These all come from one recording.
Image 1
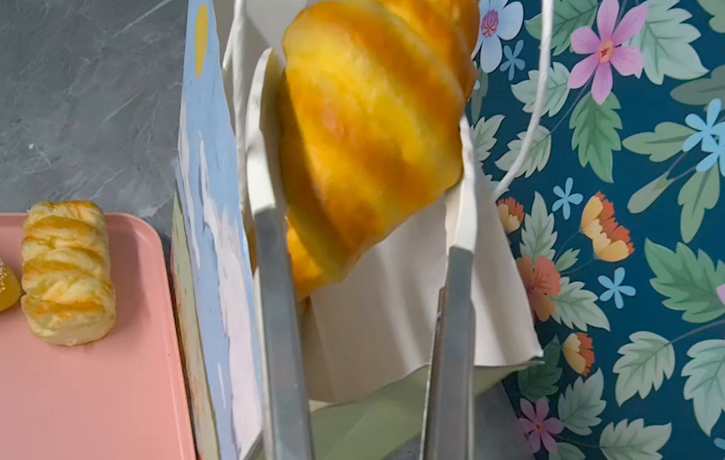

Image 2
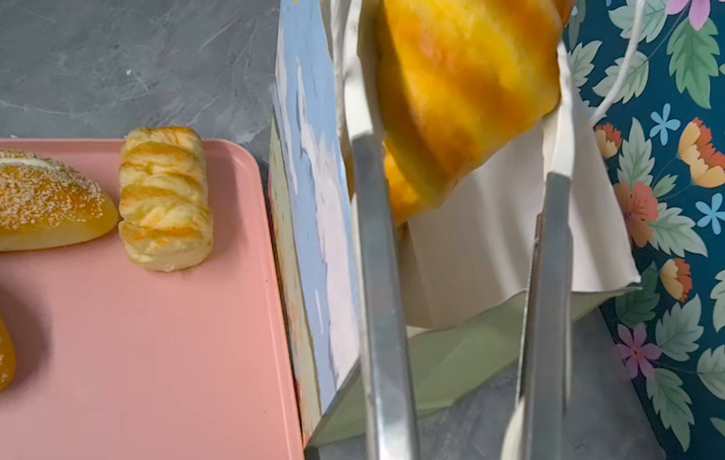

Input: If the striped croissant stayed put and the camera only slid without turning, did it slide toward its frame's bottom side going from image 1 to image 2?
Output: yes
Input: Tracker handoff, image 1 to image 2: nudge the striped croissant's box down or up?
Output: up
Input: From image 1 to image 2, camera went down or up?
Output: down
